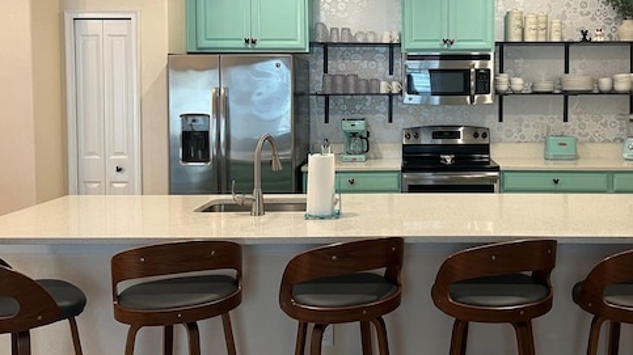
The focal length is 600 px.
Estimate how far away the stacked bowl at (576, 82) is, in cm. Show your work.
Edges: (560, 82), (593, 83)
Physical size ≈ 25.7 cm
Size in the image = √((593 − 560)² + (83 − 82)²) = 33 px
Depth = focal length × physical size ÷ size in the image = 600 × 25.7 ÷ 33 = 467.3 cm
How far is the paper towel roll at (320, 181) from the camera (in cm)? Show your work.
Edges: (320, 153), (320, 217)
Physical size ≈ 26.3 cm
Size in the image = 217 − 153 = 64 px
Depth = focal length × physical size ÷ size in the image = 600 × 26.3 ÷ 64 = 246.6 cm
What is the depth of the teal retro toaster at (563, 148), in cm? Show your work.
Edges: (544, 148), (577, 148)
Physical size ≈ 25.8 cm
Size in the image = 577 − 544 = 33 px
Depth = focal length × physical size ÷ size in the image = 600 × 25.8 ÷ 33 = 469.1 cm
